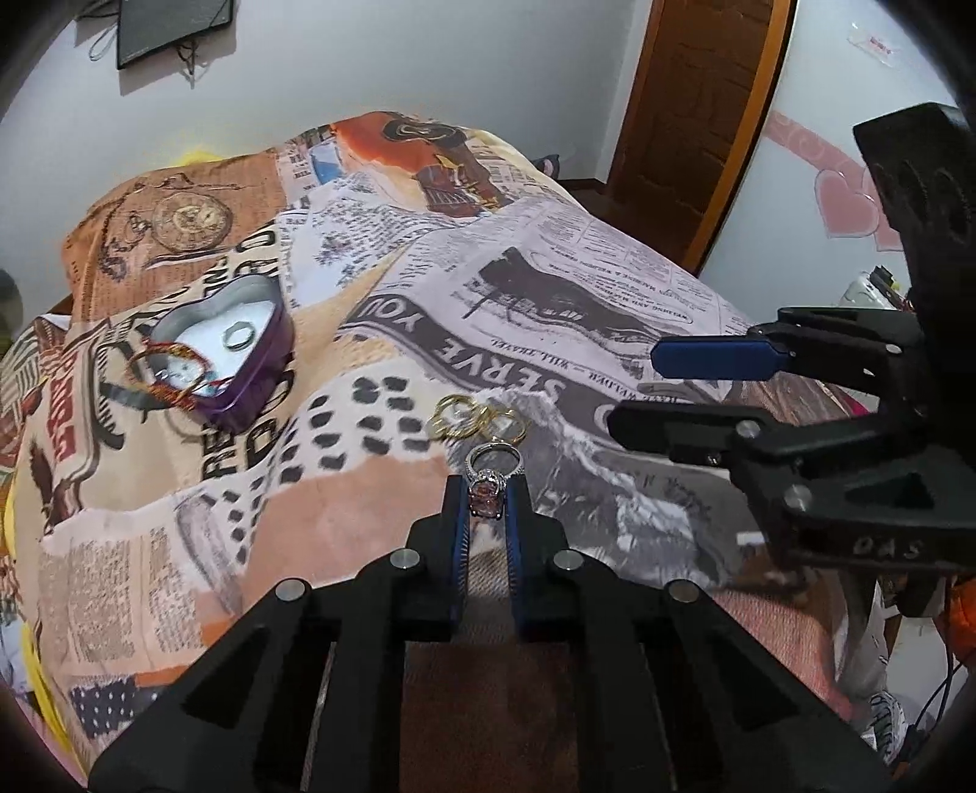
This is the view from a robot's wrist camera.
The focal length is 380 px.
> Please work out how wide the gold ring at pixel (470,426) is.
Approximately 2.0 centimeters
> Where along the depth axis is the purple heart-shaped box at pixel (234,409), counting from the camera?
Approximately 16.5 centimeters
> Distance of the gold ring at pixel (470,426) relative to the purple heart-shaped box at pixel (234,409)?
Approximately 12.7 centimeters
